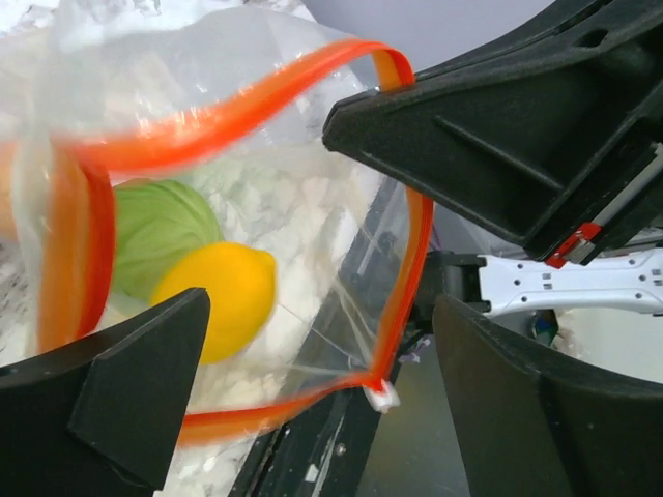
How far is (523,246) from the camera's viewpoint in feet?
0.489

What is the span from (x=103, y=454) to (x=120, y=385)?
0.045 ft

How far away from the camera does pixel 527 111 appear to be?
0.422 ft

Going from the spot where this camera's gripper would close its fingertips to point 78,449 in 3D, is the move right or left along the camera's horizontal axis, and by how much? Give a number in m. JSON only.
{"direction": "left", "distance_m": 0.042}

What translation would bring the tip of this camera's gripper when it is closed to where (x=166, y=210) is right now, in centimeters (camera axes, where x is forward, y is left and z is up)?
(14.9, 11.7, 5.0)

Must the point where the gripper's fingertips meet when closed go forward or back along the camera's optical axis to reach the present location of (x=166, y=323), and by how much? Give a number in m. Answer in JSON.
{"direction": "back", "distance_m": 0.036}

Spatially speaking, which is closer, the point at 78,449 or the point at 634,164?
the point at 78,449

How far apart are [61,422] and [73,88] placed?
343 millimetres

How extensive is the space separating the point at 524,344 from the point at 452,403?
38 mm

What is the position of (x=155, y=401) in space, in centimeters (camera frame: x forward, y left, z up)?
(10.7, 4.7, -3.9)

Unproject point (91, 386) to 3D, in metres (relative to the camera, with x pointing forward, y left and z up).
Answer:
(0.079, 0.048, -0.026)

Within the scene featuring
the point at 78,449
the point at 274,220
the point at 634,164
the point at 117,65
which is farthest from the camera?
the point at 274,220

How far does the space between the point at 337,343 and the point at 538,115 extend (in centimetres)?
38.3

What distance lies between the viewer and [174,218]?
299mm

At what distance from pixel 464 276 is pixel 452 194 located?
0.288 meters

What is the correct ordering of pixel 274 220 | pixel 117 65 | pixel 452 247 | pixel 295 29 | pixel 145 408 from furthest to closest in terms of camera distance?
1. pixel 452 247
2. pixel 295 29
3. pixel 274 220
4. pixel 117 65
5. pixel 145 408

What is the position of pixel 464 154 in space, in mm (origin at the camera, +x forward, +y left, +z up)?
(137, -44, 33)

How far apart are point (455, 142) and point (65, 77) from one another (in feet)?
1.097

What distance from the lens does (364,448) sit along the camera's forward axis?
18.51 inches

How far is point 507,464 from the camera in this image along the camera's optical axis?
8.3cm

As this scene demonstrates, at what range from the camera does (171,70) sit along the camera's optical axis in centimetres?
38.6

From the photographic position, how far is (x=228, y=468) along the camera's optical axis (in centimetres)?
35.9

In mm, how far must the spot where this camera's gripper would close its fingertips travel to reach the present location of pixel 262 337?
275

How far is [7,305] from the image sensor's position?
27.3 centimetres

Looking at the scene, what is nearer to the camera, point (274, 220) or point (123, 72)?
point (123, 72)

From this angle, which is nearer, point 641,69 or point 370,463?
point 641,69

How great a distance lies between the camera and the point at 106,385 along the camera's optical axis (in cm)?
8.4
